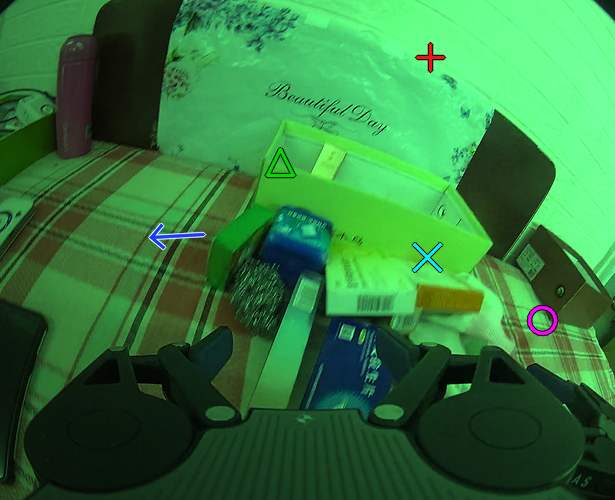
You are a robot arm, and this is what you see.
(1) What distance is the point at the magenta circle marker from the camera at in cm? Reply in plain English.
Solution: Its depth is about 38.1 cm.
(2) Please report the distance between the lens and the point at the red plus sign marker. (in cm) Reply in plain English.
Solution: Looks like 30.3 cm.
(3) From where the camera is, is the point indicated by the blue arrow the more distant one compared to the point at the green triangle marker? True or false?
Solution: False.
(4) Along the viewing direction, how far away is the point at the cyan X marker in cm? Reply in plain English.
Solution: I'd estimate 30.7 cm.
